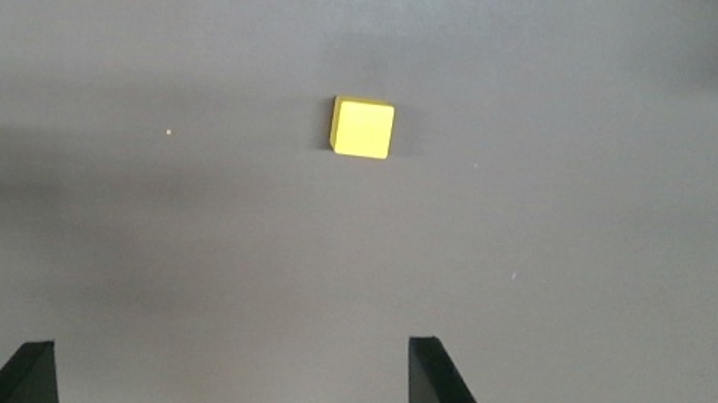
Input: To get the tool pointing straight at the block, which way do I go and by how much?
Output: right 9.9 centimetres, then up 2.4 centimetres
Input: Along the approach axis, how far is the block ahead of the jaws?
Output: 39.3 centimetres
